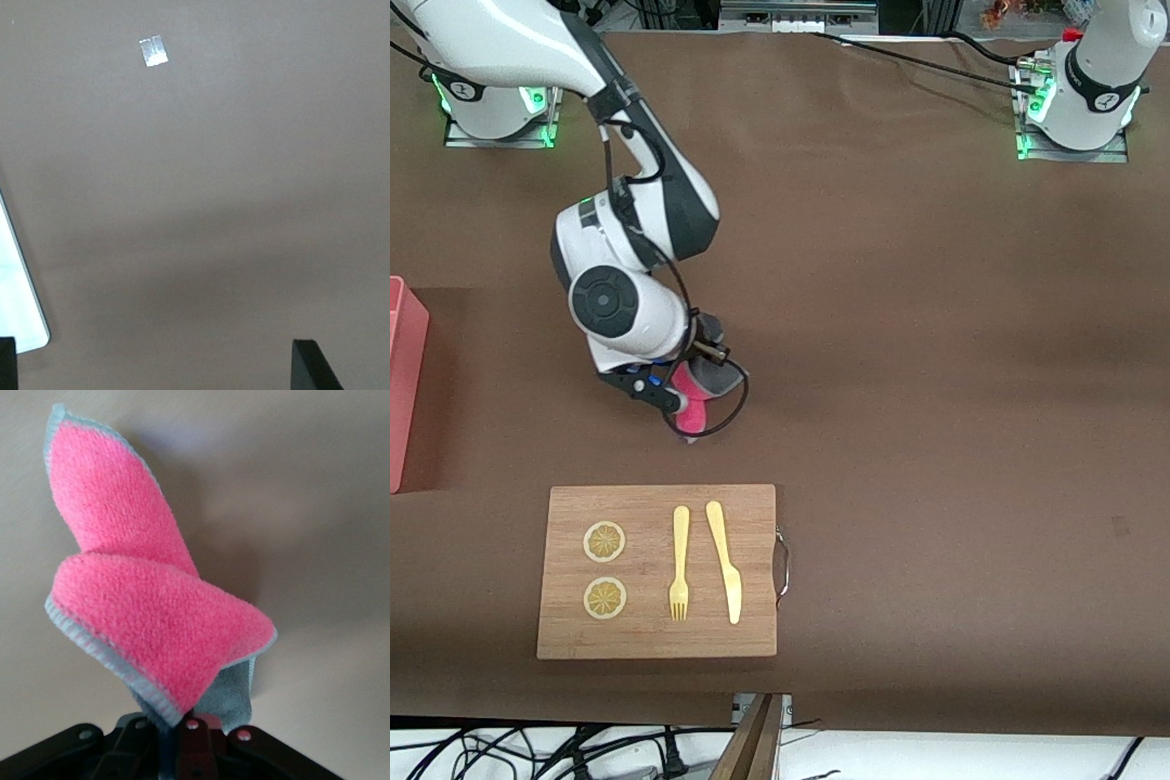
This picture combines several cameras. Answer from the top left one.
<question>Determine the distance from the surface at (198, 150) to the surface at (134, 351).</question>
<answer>253 millimetres</answer>
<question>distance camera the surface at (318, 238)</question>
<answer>543 millimetres</answer>
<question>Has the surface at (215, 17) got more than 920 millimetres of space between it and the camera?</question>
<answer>no</answer>
